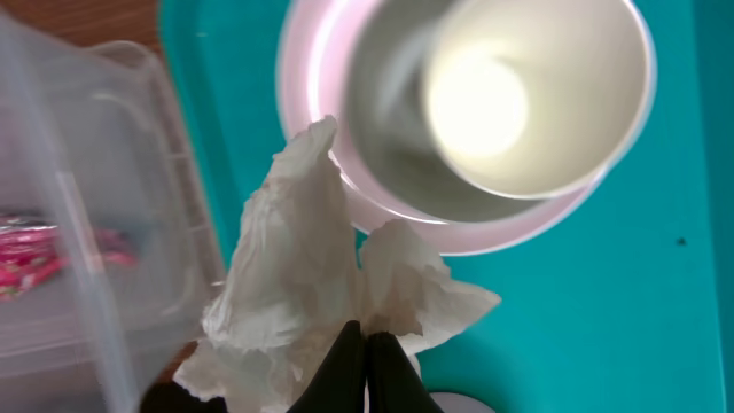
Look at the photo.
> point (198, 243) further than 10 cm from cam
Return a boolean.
True
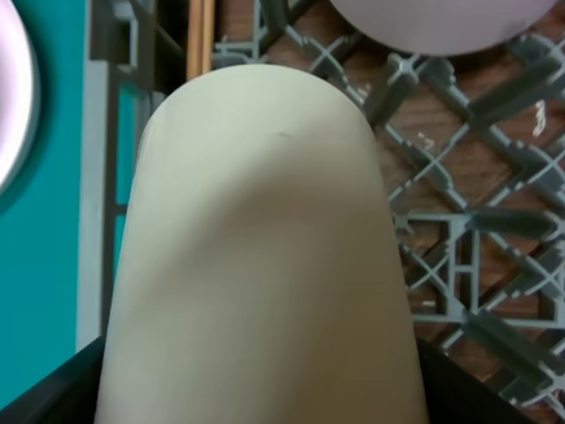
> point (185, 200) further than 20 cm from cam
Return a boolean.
False
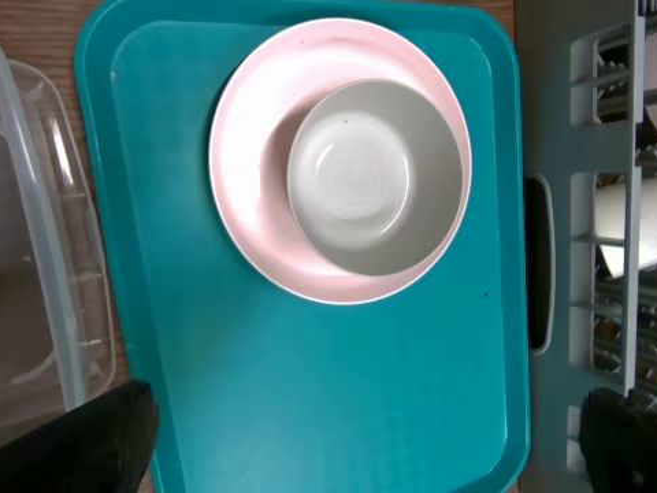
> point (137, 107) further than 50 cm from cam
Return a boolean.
False
